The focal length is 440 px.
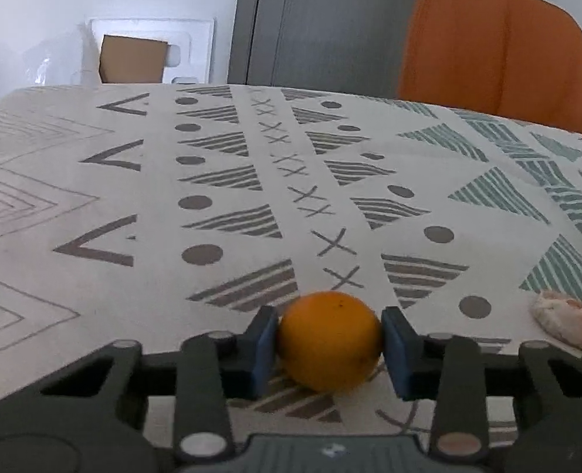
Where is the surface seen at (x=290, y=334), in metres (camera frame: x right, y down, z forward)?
(0.000, 0.031, 0.138)

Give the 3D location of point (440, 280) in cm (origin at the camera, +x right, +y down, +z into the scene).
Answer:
(7.5, 2.3, 21.0)

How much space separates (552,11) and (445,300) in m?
0.765

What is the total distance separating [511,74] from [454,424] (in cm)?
78.2

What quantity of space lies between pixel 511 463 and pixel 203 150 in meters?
0.260

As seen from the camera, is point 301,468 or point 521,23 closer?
point 301,468

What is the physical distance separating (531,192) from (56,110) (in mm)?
383

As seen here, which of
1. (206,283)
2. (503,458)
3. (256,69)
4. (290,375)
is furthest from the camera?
(256,69)

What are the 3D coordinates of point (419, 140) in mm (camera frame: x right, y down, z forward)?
(103, -77, 335)

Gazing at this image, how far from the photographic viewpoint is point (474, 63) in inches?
24.79

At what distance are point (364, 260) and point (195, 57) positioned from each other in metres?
1.438

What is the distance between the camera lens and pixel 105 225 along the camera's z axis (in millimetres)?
207

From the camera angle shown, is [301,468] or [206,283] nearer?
[301,468]

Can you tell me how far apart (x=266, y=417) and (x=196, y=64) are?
1.513m

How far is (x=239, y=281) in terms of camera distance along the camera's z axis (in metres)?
0.189

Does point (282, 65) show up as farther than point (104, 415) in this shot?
Yes

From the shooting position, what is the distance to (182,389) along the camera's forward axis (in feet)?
0.261

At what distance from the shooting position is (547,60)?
65.9 cm

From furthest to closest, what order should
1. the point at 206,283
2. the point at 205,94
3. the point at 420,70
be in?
1. the point at 420,70
2. the point at 205,94
3. the point at 206,283

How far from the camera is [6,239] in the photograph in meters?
0.188

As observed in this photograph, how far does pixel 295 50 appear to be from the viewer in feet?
4.912

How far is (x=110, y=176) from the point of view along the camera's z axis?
9.54 inches

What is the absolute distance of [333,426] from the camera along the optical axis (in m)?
0.145
